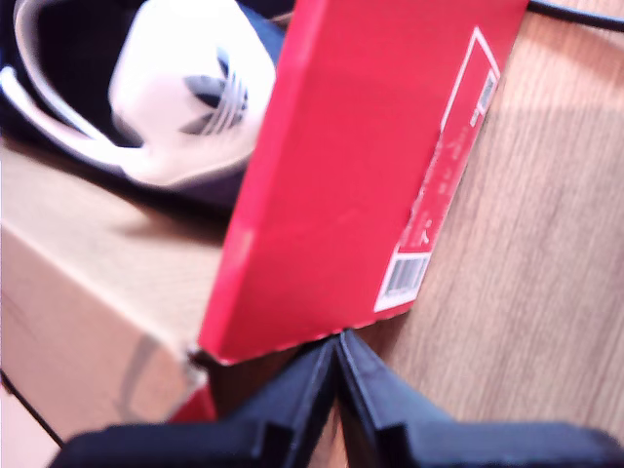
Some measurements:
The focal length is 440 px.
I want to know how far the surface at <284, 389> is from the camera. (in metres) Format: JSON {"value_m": 0.092}
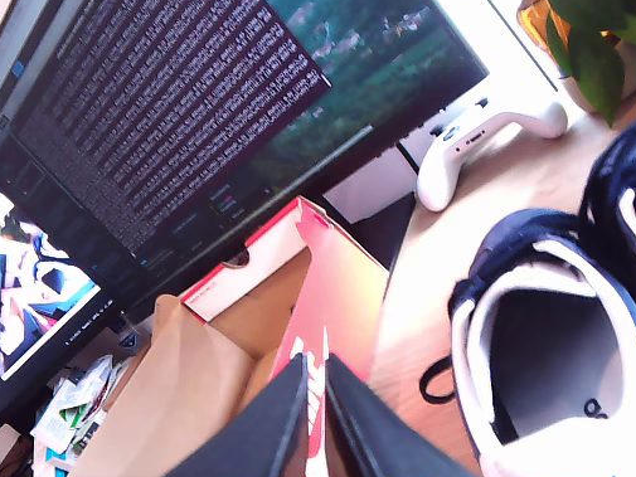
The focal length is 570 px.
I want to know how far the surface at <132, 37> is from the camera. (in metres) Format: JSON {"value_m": 0.510}
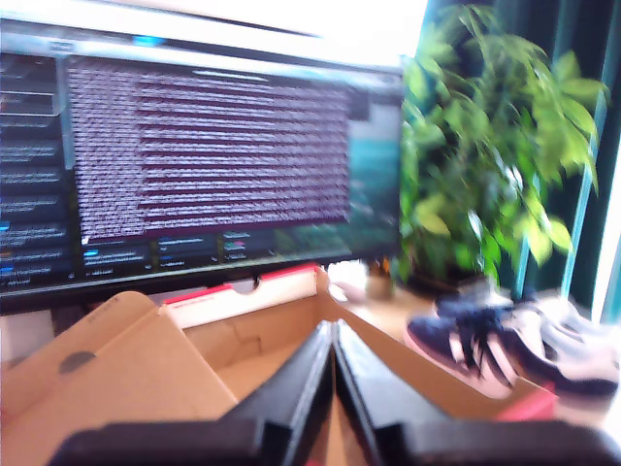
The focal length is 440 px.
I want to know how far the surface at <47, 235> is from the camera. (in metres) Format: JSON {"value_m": 0.467}
